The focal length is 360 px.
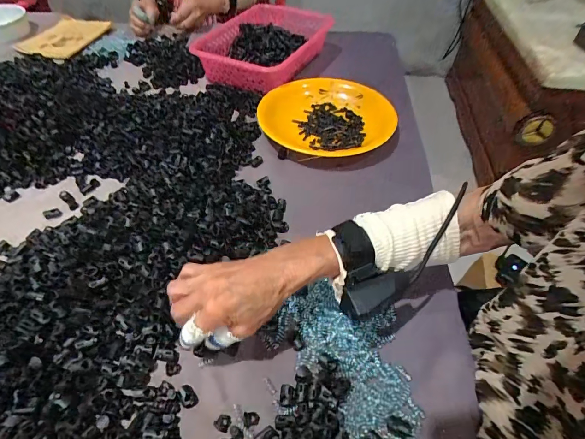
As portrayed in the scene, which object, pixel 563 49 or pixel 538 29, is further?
pixel 538 29

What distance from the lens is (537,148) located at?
1.071 metres

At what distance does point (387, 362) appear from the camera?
38.3cm

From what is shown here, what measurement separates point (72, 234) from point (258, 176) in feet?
0.894

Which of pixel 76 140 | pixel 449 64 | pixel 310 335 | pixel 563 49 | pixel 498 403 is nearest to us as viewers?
pixel 498 403

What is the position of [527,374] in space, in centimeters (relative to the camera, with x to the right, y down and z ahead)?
(21.3, 14.0, 32.2)

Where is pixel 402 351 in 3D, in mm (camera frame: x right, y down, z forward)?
(121, 145, 392)

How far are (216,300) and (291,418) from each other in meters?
0.137

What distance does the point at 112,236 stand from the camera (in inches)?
17.03

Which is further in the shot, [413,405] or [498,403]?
[413,405]

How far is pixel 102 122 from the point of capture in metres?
0.632

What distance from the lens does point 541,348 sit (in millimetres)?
307

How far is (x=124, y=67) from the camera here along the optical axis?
2.696 feet

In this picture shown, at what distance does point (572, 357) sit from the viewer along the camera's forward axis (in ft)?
0.887

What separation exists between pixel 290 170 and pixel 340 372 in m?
0.333

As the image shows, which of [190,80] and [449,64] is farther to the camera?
[449,64]

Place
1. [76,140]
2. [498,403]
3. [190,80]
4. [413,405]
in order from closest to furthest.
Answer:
1. [498,403]
2. [413,405]
3. [76,140]
4. [190,80]

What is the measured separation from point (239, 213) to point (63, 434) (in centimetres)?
29.8

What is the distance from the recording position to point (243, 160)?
598 millimetres

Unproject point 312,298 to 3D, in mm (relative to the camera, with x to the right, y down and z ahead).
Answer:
(23, 93, 417)

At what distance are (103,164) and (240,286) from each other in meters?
0.394

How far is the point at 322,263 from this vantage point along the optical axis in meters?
0.349

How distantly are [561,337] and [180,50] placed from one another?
0.855 m
